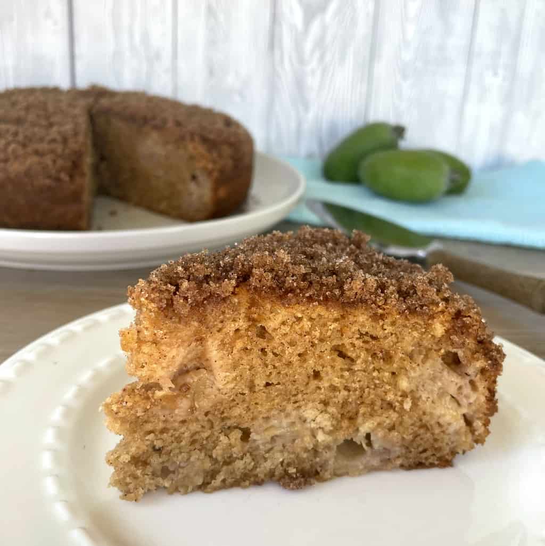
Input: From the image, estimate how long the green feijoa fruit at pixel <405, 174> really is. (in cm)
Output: 5.5cm.
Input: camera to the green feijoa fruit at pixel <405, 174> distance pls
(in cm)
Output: 54.0cm.
